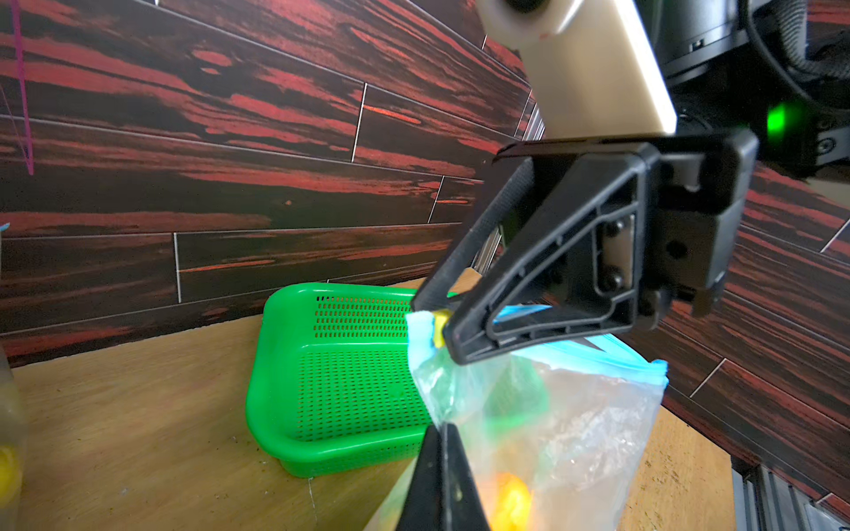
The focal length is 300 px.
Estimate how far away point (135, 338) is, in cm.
39.8
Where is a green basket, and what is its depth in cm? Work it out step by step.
Position in the image: (334, 408)
Opposite edges: (322, 283), (344, 470)
Size in the image = sqrt((344 - 322)^2 + (470 - 283)^2) = 188 px
Actual size ≈ 23.5 cm
Distance from the camera = focal length * actual size / size in the image = 300 * 23.5 / 188 = 37.5 cm
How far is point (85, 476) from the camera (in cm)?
27.7
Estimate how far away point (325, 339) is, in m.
0.48
